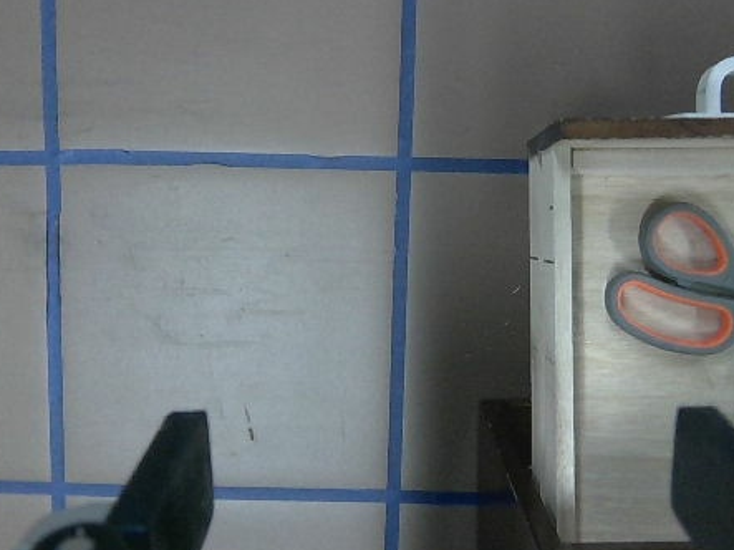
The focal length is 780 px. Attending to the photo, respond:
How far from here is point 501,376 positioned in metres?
0.547

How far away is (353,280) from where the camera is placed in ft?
1.766

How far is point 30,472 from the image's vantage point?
0.567 meters

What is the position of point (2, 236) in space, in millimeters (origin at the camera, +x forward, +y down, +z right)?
(539, -27, -251)

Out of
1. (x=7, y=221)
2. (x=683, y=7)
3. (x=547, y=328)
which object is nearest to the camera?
(x=547, y=328)

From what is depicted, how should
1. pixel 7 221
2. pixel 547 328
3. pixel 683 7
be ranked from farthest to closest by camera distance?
pixel 7 221
pixel 683 7
pixel 547 328

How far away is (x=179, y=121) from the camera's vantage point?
523 millimetres

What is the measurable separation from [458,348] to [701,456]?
41.5 centimetres

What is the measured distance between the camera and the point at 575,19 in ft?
1.657

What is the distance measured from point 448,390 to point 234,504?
0.174 metres

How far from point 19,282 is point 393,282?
25.9cm

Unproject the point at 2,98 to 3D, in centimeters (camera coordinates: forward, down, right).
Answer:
(52.3, -11.9, -24.6)

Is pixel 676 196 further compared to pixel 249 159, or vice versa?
pixel 249 159

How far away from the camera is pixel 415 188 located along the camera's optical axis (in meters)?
0.526

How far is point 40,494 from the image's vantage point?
0.569 metres

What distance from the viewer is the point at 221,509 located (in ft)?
1.862

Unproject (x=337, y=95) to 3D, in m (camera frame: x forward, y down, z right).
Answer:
(0.517, -0.121, -0.020)

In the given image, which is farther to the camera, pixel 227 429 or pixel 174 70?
pixel 227 429

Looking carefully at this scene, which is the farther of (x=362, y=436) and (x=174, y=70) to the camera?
(x=362, y=436)

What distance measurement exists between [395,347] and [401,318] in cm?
2.1

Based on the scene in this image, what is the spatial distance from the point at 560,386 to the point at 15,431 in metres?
0.390

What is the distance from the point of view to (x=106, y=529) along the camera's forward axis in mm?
108

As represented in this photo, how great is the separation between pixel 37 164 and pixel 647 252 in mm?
398
